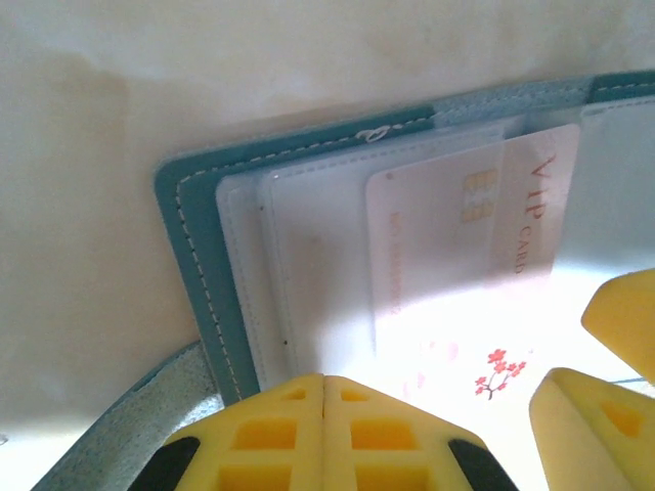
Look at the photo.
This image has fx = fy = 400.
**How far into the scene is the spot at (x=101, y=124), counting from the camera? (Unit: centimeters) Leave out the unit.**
6.4

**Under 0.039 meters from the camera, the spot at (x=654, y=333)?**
no

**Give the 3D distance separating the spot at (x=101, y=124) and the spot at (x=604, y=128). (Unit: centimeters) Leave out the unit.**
10.6

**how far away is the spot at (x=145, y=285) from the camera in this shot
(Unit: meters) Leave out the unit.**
0.079

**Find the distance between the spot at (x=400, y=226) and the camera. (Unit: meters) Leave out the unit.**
0.083

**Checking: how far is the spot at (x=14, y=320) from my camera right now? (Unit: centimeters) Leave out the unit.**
7.2

